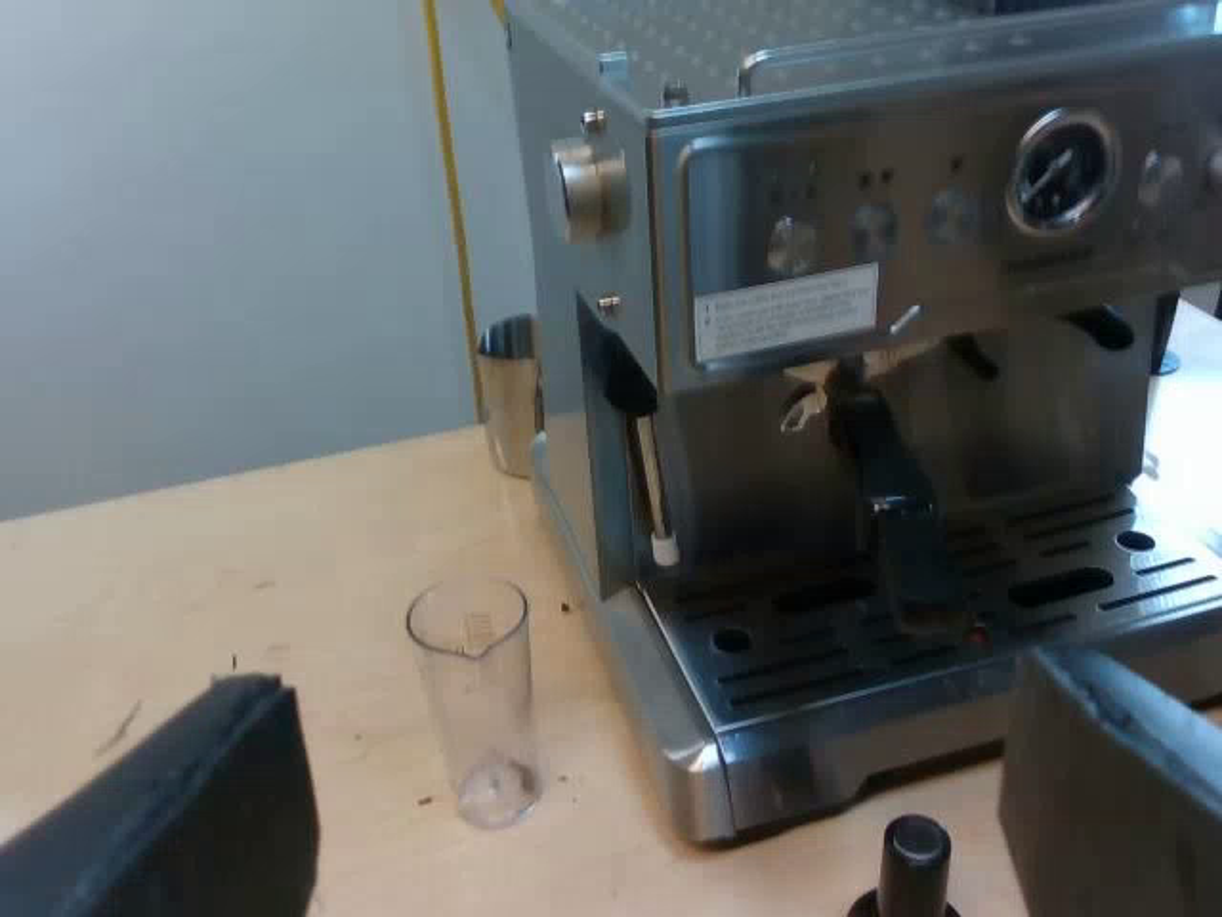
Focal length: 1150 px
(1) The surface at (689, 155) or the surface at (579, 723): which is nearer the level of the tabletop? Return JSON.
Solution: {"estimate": "surface at (579, 723)"}
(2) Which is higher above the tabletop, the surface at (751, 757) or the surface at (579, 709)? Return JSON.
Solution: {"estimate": "surface at (751, 757)"}
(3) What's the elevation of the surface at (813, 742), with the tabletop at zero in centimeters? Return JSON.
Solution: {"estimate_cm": 4.9}
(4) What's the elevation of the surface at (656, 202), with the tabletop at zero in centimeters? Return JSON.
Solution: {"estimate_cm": 29.2}
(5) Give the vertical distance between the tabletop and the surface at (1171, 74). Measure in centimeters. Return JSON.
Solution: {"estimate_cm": 30.6}
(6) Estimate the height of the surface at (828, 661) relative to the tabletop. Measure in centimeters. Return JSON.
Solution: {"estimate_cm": 5.4}
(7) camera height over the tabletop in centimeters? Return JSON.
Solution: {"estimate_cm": 42.2}
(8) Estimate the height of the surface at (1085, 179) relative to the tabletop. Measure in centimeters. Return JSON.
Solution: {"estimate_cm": 27.4}
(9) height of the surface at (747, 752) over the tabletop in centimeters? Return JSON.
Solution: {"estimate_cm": 5.2}
